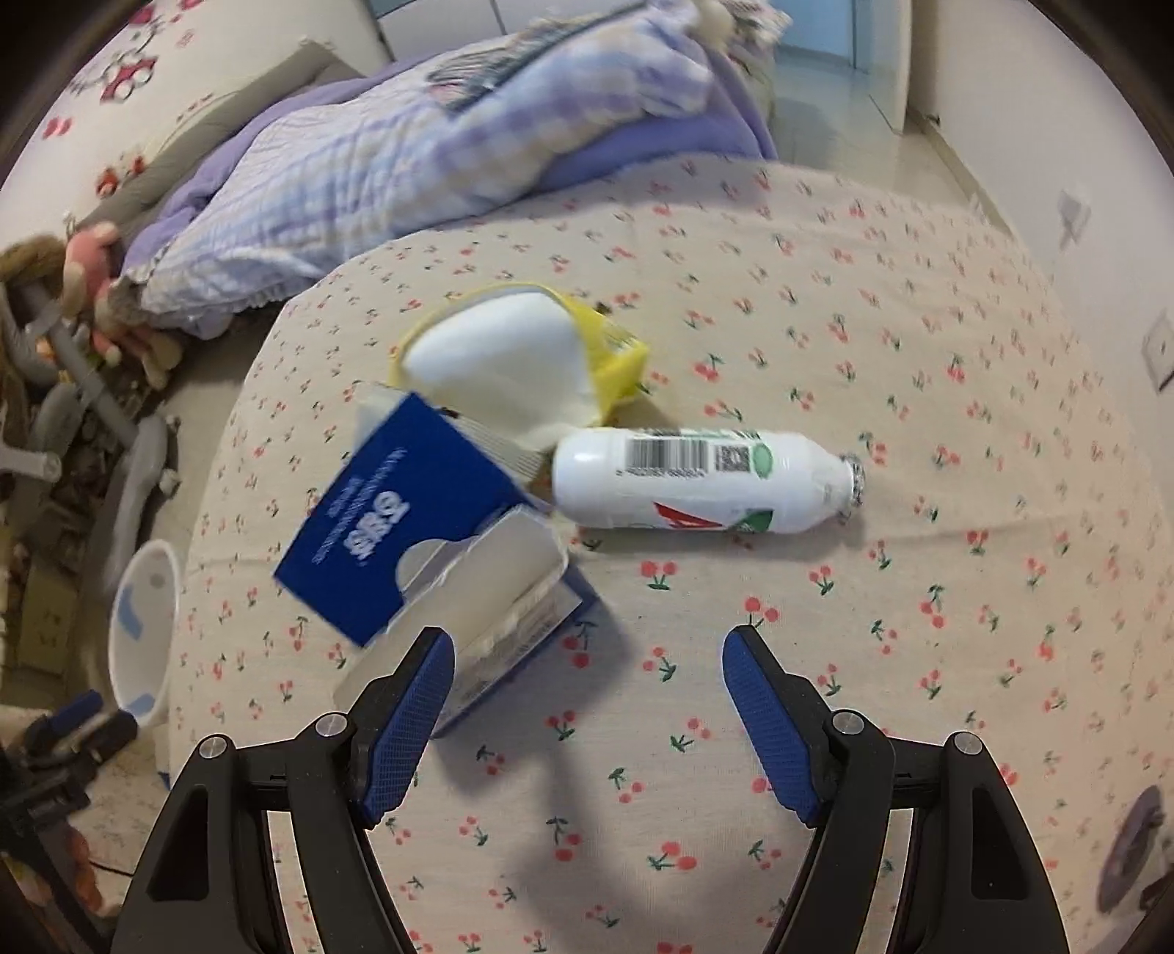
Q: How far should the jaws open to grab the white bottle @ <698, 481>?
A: ~3.6 cm.
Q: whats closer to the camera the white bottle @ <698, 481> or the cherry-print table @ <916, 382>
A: The white bottle.
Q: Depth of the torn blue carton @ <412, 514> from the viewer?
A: ~14.6 cm.
